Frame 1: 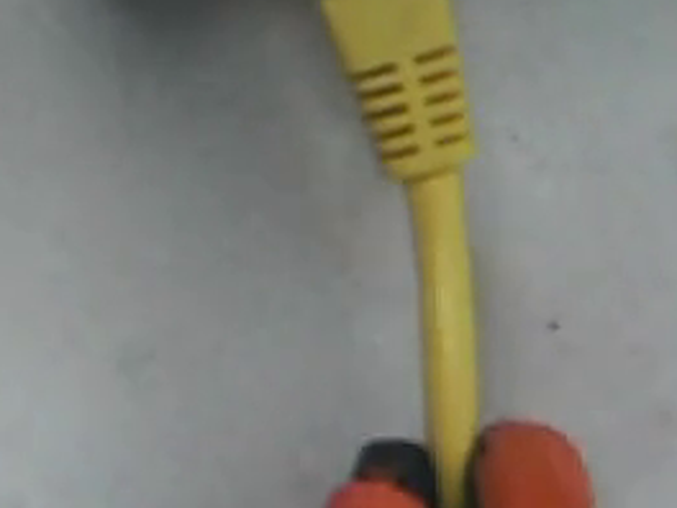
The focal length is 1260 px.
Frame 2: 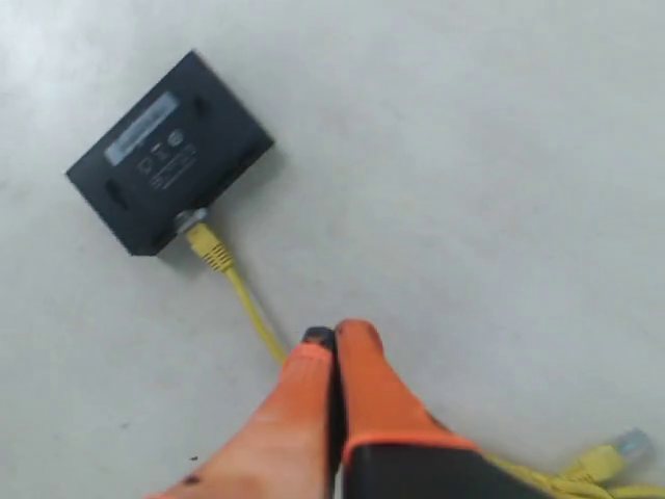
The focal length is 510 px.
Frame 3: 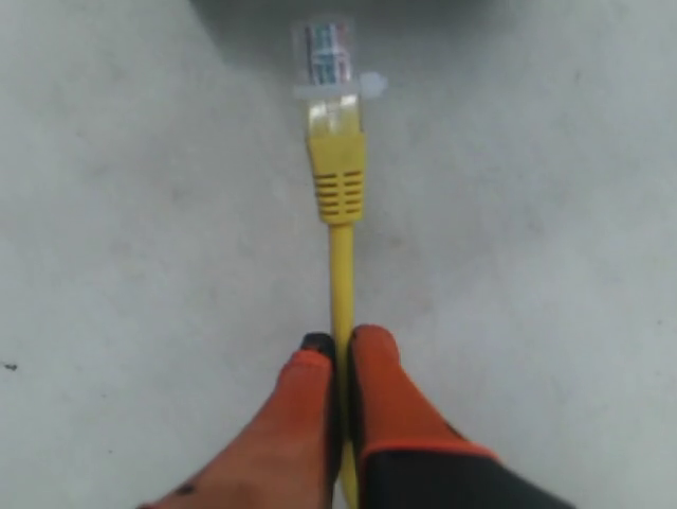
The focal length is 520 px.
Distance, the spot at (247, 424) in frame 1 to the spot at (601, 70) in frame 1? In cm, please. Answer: 5.8
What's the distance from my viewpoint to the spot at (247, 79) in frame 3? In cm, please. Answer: 13.8
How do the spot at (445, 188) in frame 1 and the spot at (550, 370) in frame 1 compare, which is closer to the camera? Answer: spot at (445, 188) in frame 1
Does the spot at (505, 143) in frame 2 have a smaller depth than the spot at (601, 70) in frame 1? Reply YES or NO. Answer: NO
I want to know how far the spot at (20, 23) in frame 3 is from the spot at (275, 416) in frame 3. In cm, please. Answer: 11.4
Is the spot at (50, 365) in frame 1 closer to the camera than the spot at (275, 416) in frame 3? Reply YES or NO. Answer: NO
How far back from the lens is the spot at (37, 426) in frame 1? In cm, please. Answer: 14.6
